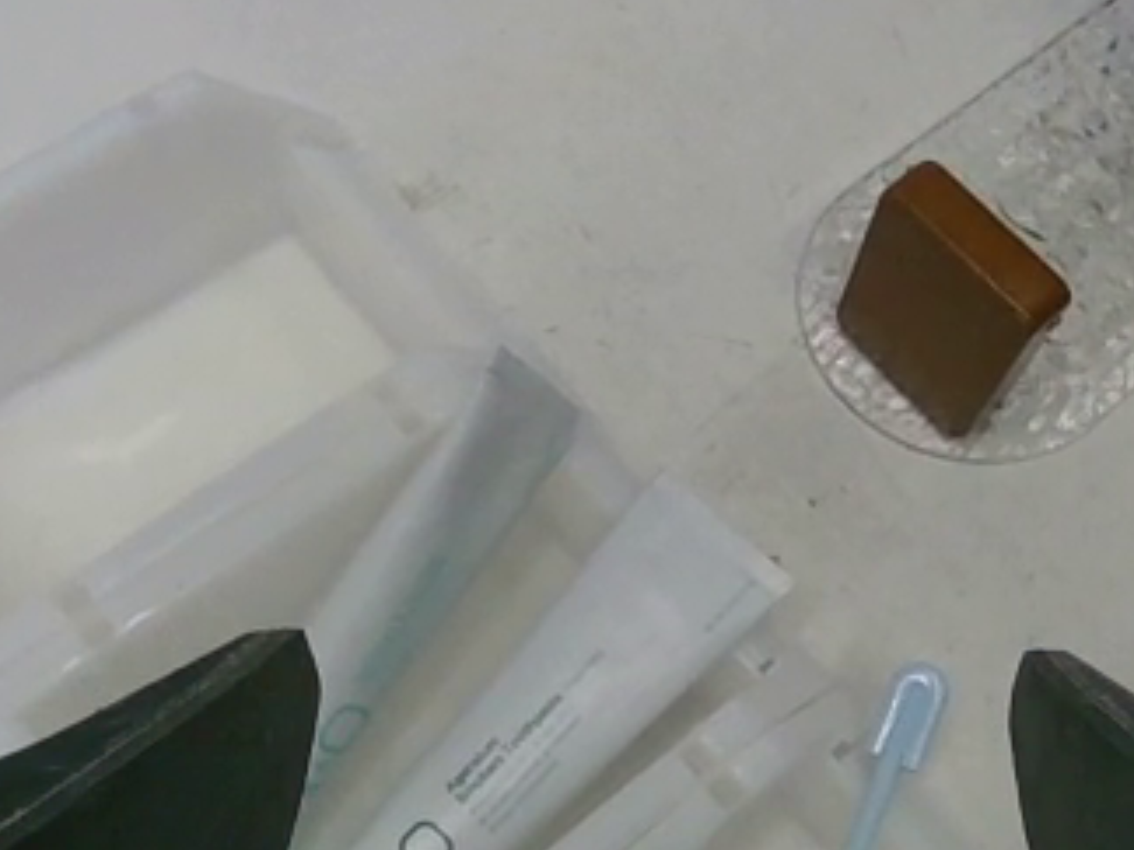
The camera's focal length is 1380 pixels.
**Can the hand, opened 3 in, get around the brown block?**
Yes.

